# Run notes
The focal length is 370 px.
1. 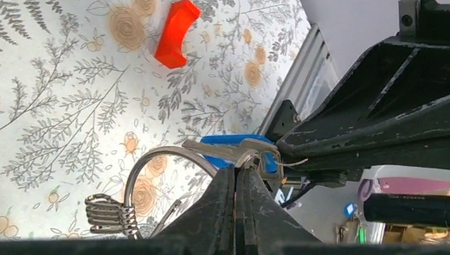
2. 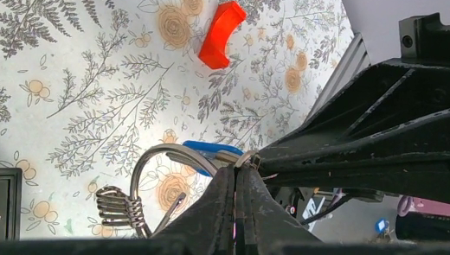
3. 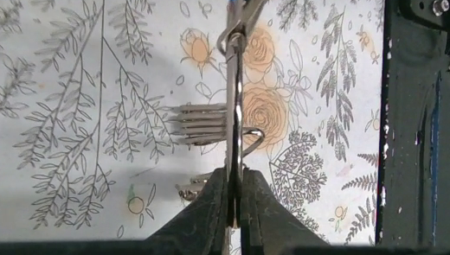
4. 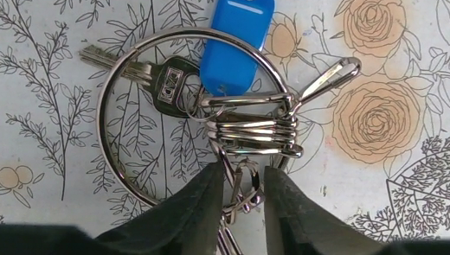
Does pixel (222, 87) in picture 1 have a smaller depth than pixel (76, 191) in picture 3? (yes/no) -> No.
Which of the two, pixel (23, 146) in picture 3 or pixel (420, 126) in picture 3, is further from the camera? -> pixel (420, 126) in picture 3
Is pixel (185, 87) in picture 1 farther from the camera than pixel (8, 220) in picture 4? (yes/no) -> Yes.
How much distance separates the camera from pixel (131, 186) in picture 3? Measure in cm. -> 19.0
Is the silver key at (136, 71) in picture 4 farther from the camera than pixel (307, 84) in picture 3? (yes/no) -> No.
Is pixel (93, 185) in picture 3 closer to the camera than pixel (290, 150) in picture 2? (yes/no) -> No.
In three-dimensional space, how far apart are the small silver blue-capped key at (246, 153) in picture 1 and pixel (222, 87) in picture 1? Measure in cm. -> 34.2
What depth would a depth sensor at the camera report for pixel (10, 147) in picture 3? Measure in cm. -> 16.7
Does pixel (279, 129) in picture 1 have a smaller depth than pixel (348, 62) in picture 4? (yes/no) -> No.
